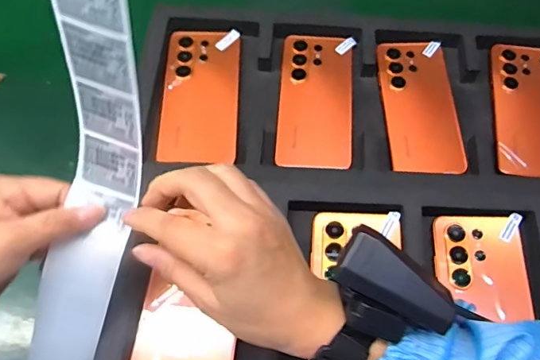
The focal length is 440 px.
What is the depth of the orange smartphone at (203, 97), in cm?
47.5
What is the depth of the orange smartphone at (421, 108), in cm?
48.5
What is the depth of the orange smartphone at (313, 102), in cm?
48.2
